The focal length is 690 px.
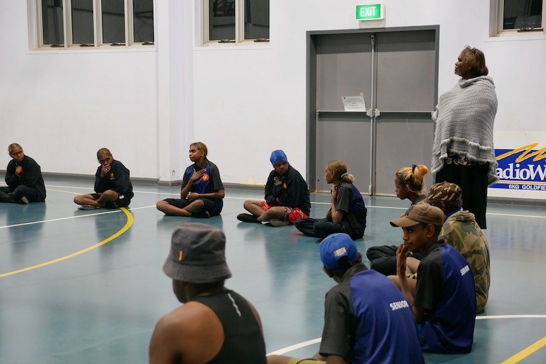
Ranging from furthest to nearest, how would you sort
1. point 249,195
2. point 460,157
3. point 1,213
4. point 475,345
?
point 249,195 → point 1,213 → point 460,157 → point 475,345

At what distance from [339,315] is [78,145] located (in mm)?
14127

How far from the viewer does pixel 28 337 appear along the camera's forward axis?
5180 millimetres

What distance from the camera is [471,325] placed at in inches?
185

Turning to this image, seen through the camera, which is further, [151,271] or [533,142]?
[533,142]

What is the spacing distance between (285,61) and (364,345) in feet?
37.1

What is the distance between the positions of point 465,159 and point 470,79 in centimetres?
69

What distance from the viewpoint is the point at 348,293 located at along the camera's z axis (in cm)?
336

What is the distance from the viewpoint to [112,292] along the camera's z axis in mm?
6484

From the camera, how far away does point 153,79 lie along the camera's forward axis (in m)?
15.3

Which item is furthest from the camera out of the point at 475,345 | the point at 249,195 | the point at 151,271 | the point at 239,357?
the point at 249,195

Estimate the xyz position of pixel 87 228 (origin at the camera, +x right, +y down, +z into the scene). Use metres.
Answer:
(-2.67, 0.67, 9.96)

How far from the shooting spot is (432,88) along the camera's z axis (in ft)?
43.3

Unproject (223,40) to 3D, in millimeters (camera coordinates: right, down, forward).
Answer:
(-1081, -3085, 15086)

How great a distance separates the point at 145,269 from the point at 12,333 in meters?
2.24

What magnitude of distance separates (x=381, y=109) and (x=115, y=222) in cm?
591

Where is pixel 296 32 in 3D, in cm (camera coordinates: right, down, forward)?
(48, -301, 1396)

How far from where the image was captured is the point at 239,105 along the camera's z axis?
14.7 m

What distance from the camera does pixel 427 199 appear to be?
216 inches

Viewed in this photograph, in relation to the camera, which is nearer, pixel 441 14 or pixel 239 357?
pixel 239 357

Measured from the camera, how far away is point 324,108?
14219 mm

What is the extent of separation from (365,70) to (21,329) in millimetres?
9747
